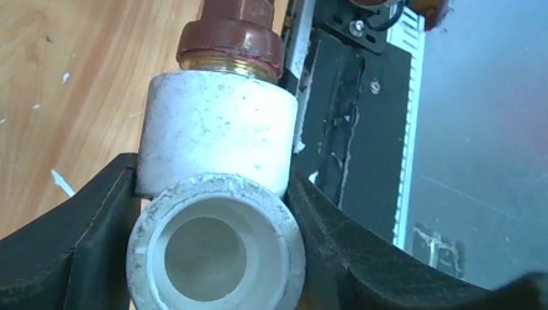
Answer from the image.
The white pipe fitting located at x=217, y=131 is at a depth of 0.11 m.
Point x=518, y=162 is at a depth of 0.54 m.
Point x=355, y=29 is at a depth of 0.44 m.
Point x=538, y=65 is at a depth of 0.60 m.
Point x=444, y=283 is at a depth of 0.07 m.
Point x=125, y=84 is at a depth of 0.33 m.
